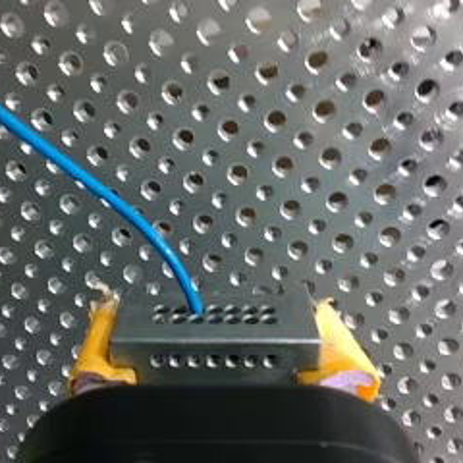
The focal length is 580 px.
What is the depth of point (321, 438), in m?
0.078
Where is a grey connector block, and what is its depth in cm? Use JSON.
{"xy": [249, 342], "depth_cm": 11.1}
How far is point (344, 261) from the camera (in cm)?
26.4
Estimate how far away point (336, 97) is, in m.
0.237
